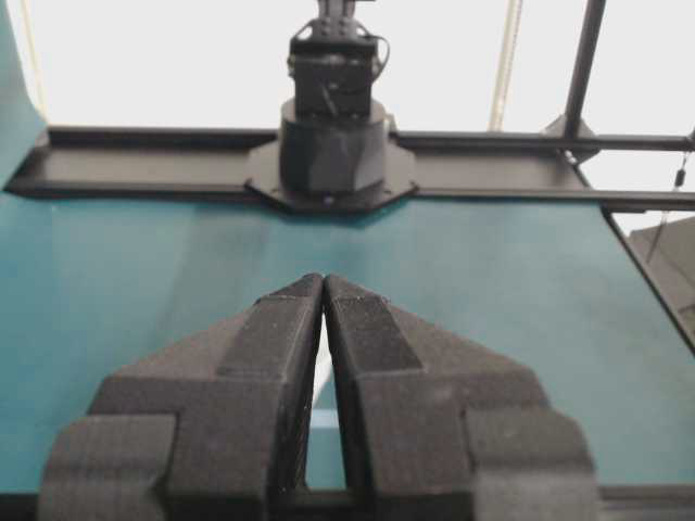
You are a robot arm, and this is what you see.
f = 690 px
The depth at the spot at <469, 300> is sixty-five centimetres.
The depth at the spot at <163, 297> is sixty-four centimetres.
The depth at the spot at <176, 52> is one hundred thirty-one centimetres.
The depth at the spot at <668, 371> is fifty-seven centimetres.
The depth at the spot at <565, 291> is sixty-seven centimetres.
The depth at the spot at <451, 117> is one hundred forty-one centimetres.
